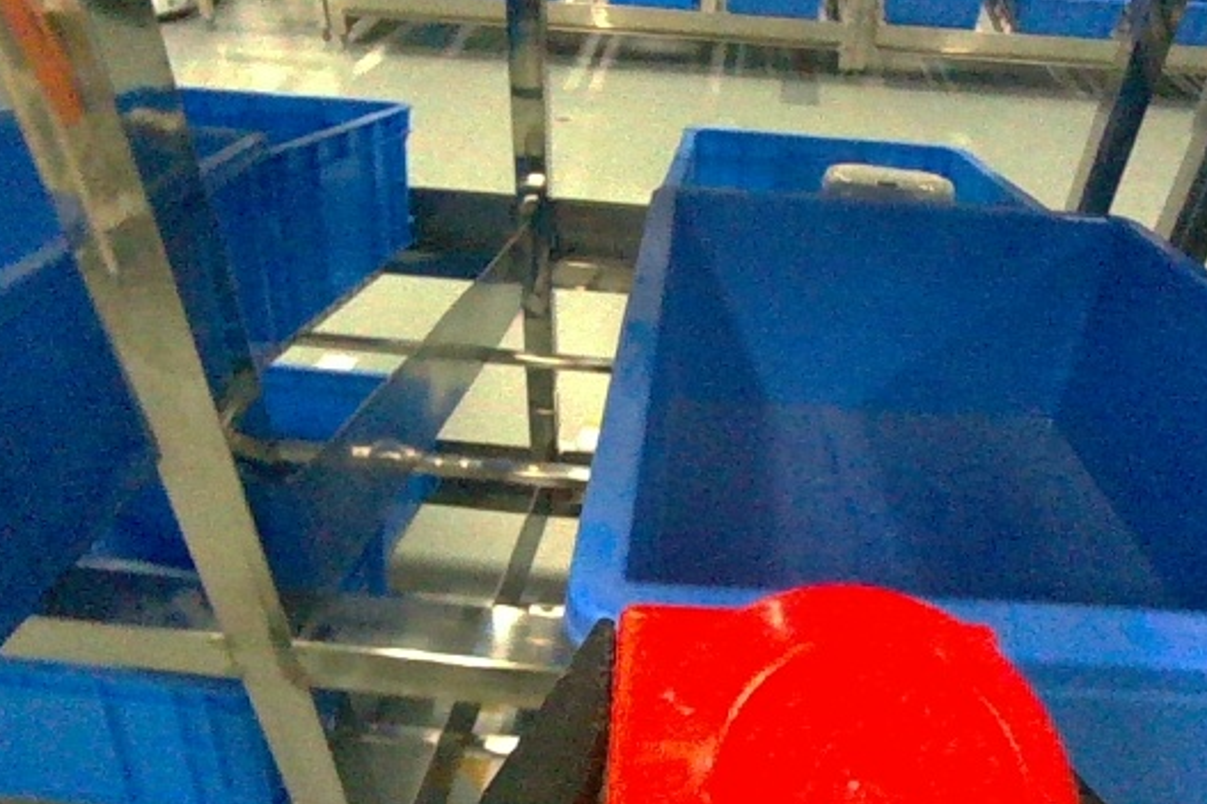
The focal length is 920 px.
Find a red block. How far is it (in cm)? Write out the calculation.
Position in the image: (837, 786)
Edges: (605, 777), (1073, 777)
Apparent size = 1073 - 605 = 468 px
Actual size ≈ 3.3 cm
Depth = focal length × actual size / apparent size = 920 × 3.3 / 468 = 6.5 cm
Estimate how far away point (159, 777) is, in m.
0.804
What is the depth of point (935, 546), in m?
0.597
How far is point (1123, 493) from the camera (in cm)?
62.9
